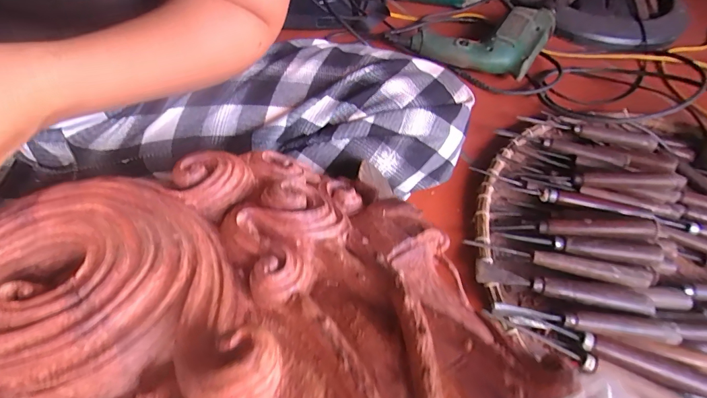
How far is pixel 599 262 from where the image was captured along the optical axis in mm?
419

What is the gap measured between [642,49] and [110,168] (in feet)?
2.870

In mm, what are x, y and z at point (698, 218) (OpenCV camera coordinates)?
(422, 24, 490)

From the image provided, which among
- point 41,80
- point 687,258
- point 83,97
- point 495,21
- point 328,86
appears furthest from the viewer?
point 495,21

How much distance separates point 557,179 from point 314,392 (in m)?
0.451

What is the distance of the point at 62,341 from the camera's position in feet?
0.466

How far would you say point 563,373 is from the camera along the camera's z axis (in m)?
0.128

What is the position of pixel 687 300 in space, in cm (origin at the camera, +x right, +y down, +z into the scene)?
(34.9, 10.5, 42.0)

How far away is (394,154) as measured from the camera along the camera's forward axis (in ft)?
1.285

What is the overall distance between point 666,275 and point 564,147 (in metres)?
0.184

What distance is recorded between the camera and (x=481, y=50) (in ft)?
1.964

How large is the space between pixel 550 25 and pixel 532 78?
86mm

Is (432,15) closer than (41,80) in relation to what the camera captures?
No

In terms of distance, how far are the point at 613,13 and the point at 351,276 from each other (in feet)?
2.484

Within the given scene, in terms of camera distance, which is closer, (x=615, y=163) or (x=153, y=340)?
(x=153, y=340)

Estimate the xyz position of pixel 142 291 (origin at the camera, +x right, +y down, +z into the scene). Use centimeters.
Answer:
(-8.7, 3.8, 15.6)

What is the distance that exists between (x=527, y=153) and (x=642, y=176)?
13.0 centimetres

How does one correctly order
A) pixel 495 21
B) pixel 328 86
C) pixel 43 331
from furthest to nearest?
pixel 495 21 → pixel 328 86 → pixel 43 331

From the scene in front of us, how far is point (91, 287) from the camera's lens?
156 millimetres

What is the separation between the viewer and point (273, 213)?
20.1cm

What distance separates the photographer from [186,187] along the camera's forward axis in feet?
0.715

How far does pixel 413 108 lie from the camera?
383mm

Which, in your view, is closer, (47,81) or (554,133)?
(47,81)
